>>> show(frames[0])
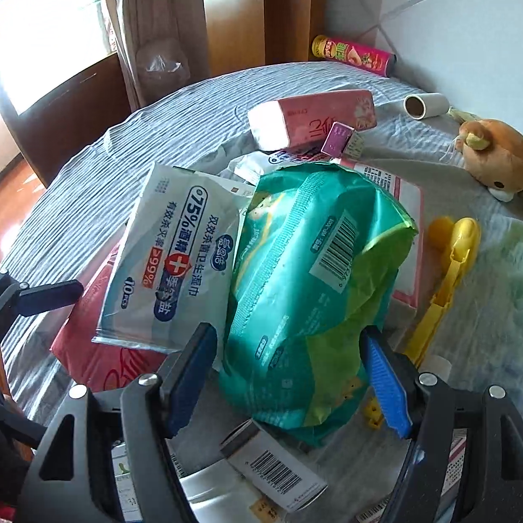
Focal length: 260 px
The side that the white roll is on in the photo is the right.
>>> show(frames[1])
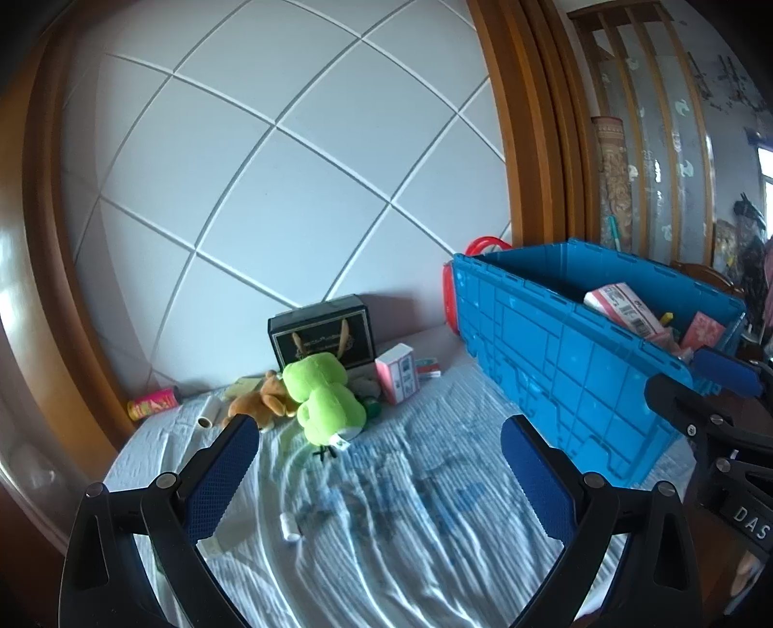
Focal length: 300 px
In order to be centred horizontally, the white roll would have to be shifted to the right.
